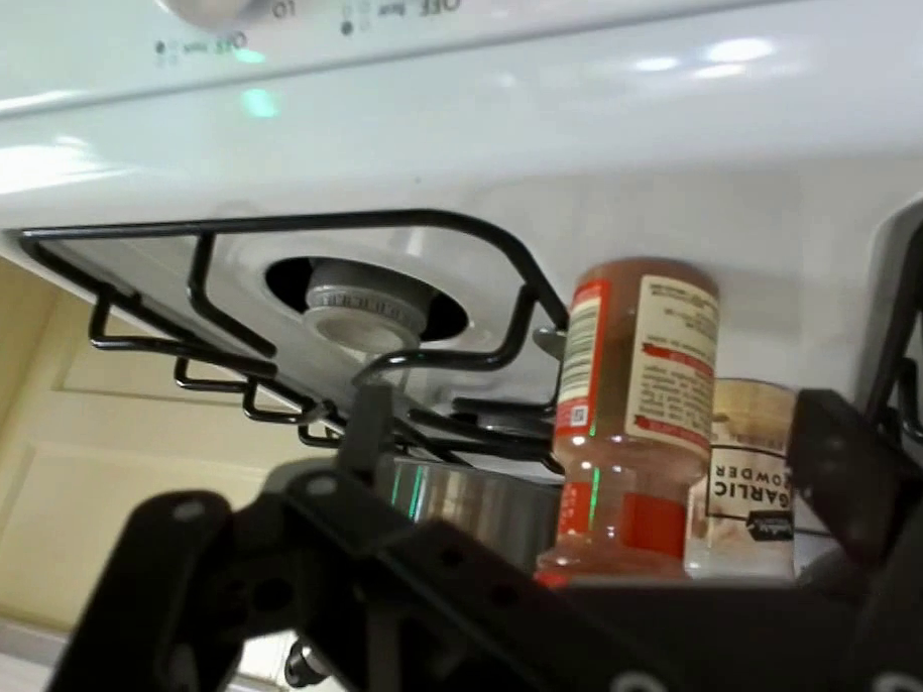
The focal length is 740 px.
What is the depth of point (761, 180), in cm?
17.4
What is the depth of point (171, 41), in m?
0.23
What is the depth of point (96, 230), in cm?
28.5
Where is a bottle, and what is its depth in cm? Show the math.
Location: (632, 413)
Endpoints: (557, 416), (708, 434)
Apparent size = √((708 - 557)² + (434 - 416)²) = 152 px
Actual size ≈ 4.3 cm
Depth = focal length · actual size / apparent size = 740 · 4.3 / 152 = 20.9 cm
